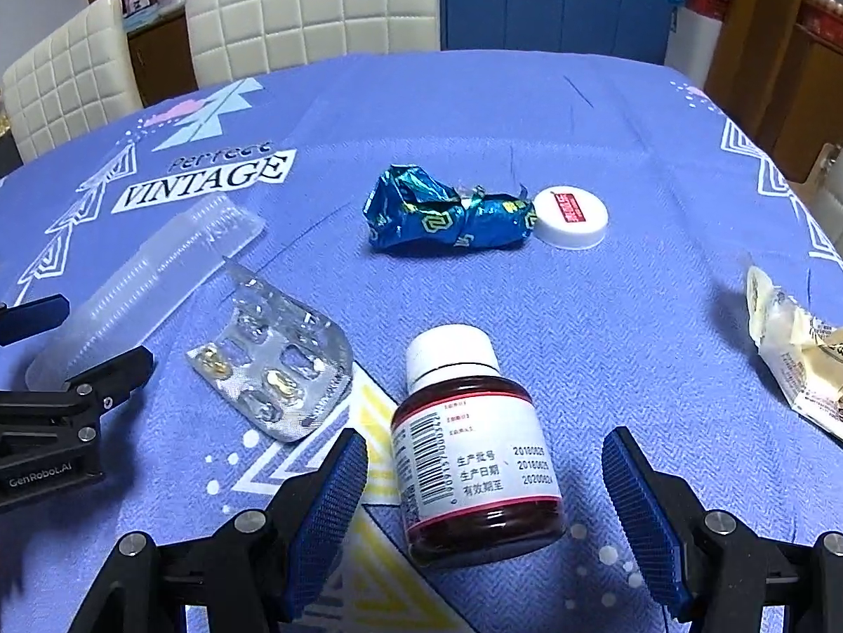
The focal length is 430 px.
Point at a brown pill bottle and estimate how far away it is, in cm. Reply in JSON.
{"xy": [478, 444], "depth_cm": 10.3}
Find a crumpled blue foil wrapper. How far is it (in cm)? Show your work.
Position in the image: (443, 212)
Edges: (363, 209), (535, 206)
Span in pixels = √((535 − 363)² + (209 − 206)²) = 172 px
Physical span ≈ 7.8 cm
Depth = focal length × physical span / span in pixels = 430 × 7.8 / 172 = 19.5 cm
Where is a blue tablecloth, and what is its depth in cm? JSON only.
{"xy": [625, 114], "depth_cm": 30.1}
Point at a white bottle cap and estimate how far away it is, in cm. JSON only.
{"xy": [571, 216], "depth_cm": 20.4}
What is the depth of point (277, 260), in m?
0.201
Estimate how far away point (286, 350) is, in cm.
16.6
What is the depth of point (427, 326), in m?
0.178
